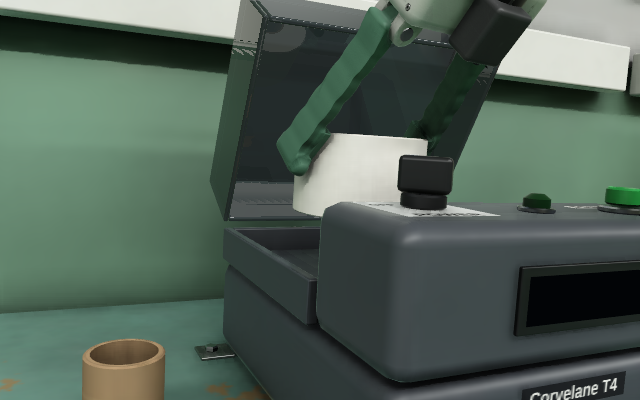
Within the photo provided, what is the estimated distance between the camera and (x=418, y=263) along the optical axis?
25.6 centimetres

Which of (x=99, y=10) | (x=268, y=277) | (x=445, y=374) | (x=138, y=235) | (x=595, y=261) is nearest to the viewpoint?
(x=445, y=374)

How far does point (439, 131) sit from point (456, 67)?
0.053 metres

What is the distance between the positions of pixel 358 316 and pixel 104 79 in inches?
17.58

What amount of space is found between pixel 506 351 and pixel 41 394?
32.9cm

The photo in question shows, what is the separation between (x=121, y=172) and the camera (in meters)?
0.621

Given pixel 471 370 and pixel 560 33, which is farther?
pixel 560 33

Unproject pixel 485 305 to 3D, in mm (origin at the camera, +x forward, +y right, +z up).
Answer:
(275, 81, -52)

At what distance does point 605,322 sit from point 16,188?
1.806 ft

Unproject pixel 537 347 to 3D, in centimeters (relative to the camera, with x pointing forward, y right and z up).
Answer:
(29.3, 11.4, -7.7)

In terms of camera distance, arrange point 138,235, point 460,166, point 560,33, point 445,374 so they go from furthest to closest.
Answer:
point 560,33
point 460,166
point 138,235
point 445,374

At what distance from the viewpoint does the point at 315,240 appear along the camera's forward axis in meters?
0.557

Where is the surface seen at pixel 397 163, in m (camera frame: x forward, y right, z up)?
(0.389, 0.054, 0.025)

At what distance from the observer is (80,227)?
0.610 meters

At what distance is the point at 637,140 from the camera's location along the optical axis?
0.970 metres

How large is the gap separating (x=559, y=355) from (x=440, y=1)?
20.6 cm

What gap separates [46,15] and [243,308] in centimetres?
34.1

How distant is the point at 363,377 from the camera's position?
0.943 ft

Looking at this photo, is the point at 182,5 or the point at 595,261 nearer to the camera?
the point at 595,261

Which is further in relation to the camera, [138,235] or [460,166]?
[460,166]

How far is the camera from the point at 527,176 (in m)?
0.873

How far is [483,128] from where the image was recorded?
0.826m

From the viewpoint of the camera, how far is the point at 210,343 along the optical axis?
50.5 cm
